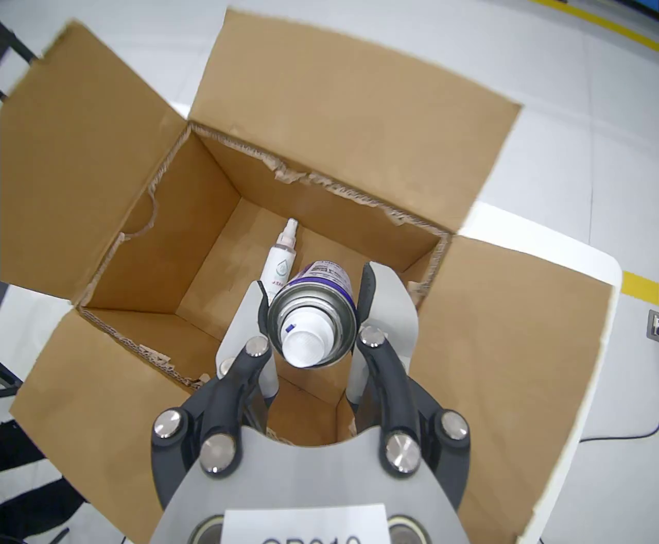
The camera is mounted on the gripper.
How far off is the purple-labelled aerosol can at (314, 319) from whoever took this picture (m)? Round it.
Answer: It's 0.10m away.
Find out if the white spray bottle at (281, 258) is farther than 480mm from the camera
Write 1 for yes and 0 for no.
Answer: 0
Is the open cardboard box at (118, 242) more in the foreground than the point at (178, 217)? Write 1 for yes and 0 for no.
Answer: 1
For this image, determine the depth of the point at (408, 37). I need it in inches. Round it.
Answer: Roughly 50in from the viewpoint.
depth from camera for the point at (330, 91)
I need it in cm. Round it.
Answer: Somewhere near 24cm.
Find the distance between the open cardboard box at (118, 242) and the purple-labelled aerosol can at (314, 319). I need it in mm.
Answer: Roughly 269mm in a straight line.
